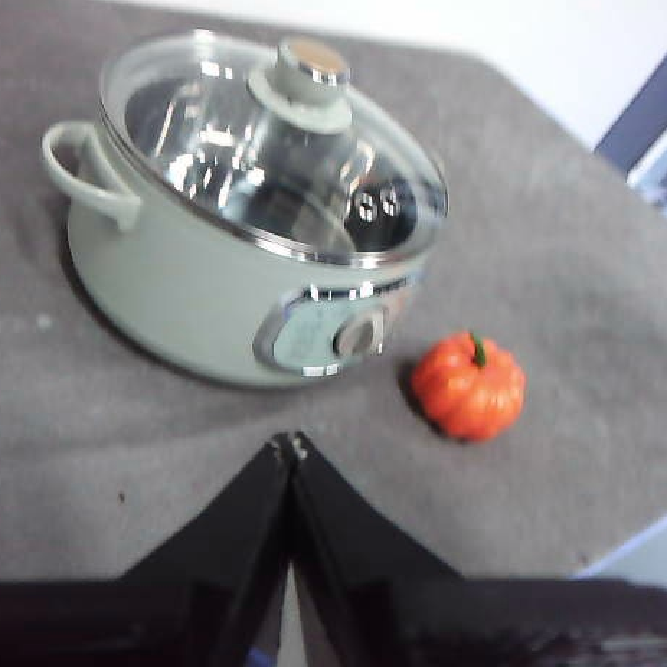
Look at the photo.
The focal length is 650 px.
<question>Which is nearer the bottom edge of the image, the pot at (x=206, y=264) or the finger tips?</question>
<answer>The finger tips are nearer the bottom of the image than the pot at (x=206, y=264).</answer>
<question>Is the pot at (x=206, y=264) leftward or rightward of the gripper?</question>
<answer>Left, as far as I can tell.</answer>
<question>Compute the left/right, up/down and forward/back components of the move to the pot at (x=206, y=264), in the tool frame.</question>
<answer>It's 45 millimeters left, 24 millimeters down and 232 millimeters forward.</answer>
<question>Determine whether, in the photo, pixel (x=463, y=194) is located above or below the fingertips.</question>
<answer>Pixel (x=463, y=194) appears above the fingertips in the photo.</answer>
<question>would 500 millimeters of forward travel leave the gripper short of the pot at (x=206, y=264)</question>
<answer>no</answer>
